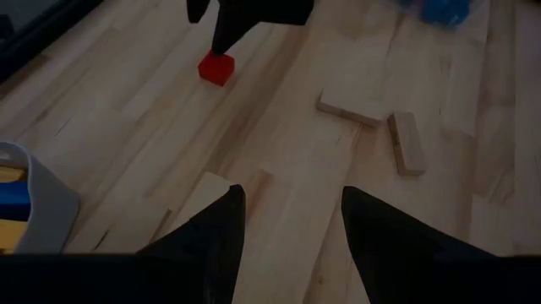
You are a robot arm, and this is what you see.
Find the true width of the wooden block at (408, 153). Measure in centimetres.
Approximately 2.9 cm.
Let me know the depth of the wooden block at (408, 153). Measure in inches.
Approximately 11.8 in.
